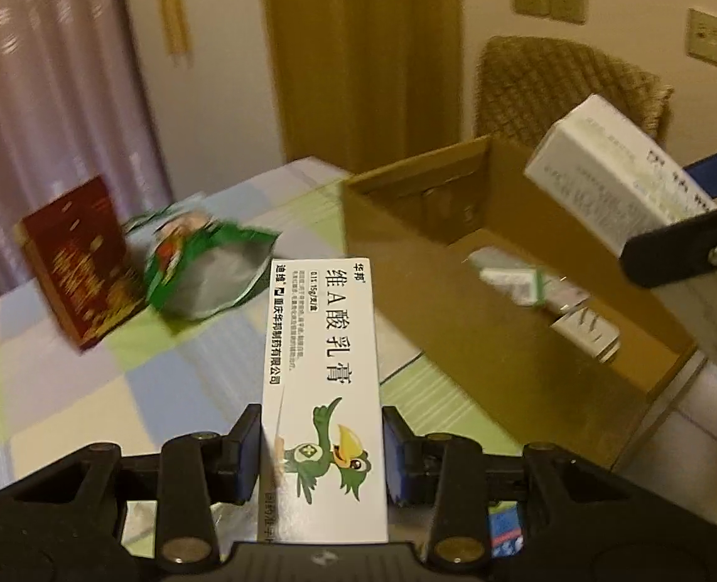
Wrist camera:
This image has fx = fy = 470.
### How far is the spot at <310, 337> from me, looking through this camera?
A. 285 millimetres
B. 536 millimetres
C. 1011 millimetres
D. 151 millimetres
D

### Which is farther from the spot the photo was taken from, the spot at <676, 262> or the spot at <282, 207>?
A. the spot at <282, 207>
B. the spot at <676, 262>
A

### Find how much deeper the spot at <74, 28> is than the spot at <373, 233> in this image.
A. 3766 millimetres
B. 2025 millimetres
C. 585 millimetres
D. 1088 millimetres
C

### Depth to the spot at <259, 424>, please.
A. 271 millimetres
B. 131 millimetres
B

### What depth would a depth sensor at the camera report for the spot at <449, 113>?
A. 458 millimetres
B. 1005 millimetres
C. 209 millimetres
B

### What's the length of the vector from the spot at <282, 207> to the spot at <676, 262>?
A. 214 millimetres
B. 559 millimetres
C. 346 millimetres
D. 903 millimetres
B

